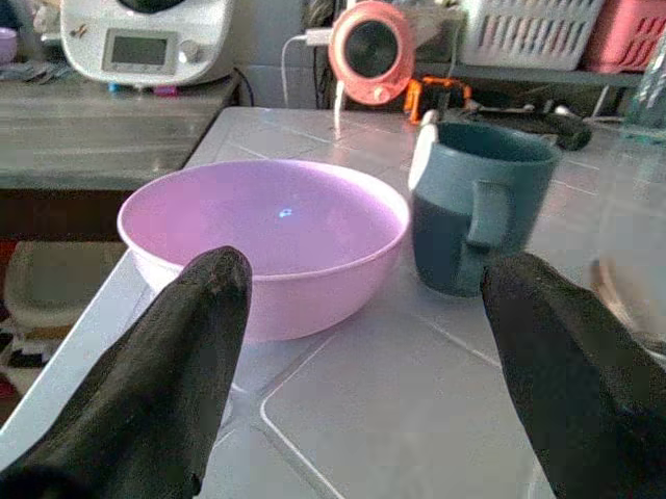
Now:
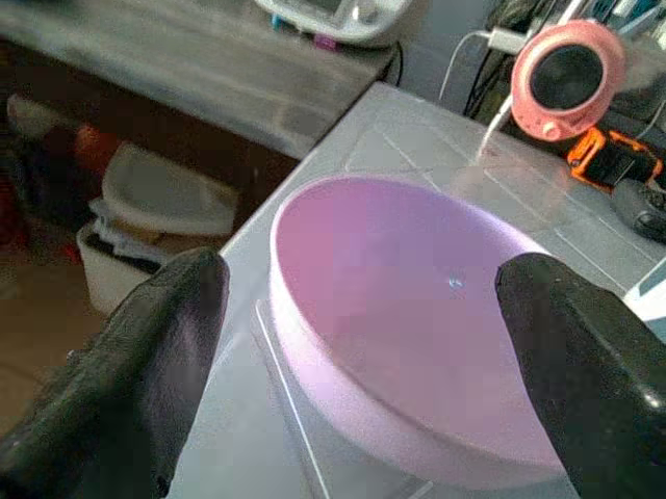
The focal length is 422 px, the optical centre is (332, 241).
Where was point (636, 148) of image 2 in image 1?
[447, 83]
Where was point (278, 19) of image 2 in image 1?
[116, 85]
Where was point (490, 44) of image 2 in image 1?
[309, 43]
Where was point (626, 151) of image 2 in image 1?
[440, 88]
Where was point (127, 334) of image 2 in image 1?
on the gripper
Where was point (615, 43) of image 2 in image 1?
[395, 10]
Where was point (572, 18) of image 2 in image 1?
[357, 1]
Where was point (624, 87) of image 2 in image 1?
[420, 42]
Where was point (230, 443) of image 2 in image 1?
hidden
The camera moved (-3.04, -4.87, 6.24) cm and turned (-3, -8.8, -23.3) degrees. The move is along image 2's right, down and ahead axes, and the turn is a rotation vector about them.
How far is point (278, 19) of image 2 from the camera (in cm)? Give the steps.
Same point in image 1: (116, 85)
Lens distortion: small
With the camera's turn undone = (116, 85) rotated by (3, 8.8, 23.3) degrees = (266, 10)
Shift in x = 266 - 278 = -12 px
Pixels from centre = 266 - 332 = -66 px
Depth = (focal length × move right - pixels from centre × move ahead) / shift = (422 × (-3.04) - (-66) × 6.24) / (-12) = (-1282.88 - (-411.84)) / (-12) = -871.04 / (-12) = 72.6 cm
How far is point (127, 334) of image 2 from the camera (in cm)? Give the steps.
Same point in image 1: it moves with the camera, so can't triangulate
Depth ≈ 6.4 cm
